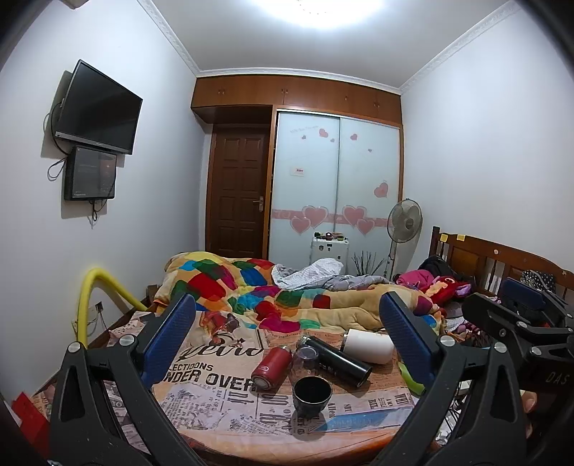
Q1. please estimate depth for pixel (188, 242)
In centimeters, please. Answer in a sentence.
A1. It's 262.0 cm away.

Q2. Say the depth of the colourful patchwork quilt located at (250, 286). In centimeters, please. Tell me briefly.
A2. 114.6 cm from the camera.

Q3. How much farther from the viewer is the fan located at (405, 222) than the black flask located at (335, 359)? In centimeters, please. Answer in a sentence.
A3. It's 139.4 cm farther away.

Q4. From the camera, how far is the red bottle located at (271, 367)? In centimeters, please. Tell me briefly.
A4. Close to 41.7 cm.

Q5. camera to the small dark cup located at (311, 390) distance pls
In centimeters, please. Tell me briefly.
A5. About 34.8 cm from the camera.

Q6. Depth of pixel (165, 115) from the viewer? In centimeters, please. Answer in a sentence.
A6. That's 164.9 cm.

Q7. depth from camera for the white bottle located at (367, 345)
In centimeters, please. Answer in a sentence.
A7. It's about 47.7 cm away.

